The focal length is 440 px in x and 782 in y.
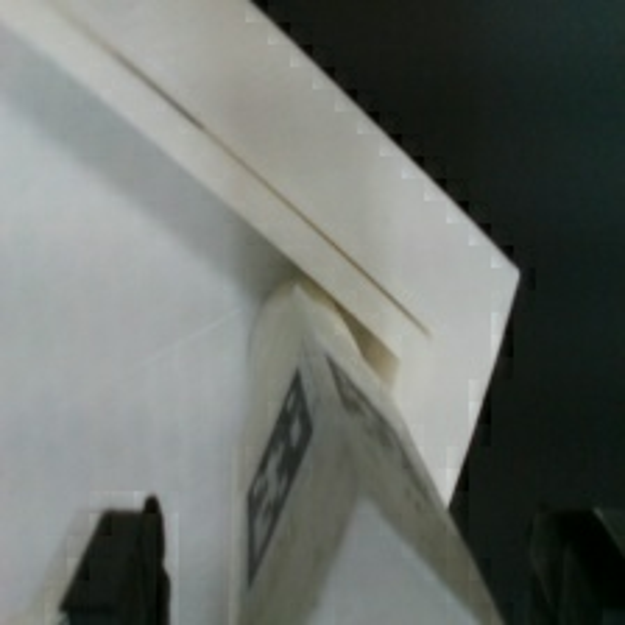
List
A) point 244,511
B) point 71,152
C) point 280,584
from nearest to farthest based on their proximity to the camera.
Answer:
1. point 280,584
2. point 244,511
3. point 71,152

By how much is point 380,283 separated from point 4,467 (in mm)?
117

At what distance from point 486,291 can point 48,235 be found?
0.13 metres

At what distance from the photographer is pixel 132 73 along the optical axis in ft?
0.34

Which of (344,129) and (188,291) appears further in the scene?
(188,291)

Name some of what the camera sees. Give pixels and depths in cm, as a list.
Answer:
- leg (336, 475): 6.2 cm

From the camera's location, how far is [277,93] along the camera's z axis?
10.8cm

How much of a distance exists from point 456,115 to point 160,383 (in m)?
0.11

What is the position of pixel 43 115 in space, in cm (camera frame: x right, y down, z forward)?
(-7.6, -3.0, 12.3)

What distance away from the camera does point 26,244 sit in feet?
0.41

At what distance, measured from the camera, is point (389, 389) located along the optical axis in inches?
4.91

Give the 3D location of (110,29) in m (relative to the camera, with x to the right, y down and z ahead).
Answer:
(-0.047, -0.036, 0.101)

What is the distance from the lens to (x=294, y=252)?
0.376 ft

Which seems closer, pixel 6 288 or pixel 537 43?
pixel 6 288

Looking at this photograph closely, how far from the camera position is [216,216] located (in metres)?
0.13

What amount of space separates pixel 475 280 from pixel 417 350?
0.02 metres

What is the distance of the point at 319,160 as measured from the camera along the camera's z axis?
0.11 meters

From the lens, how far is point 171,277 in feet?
0.44
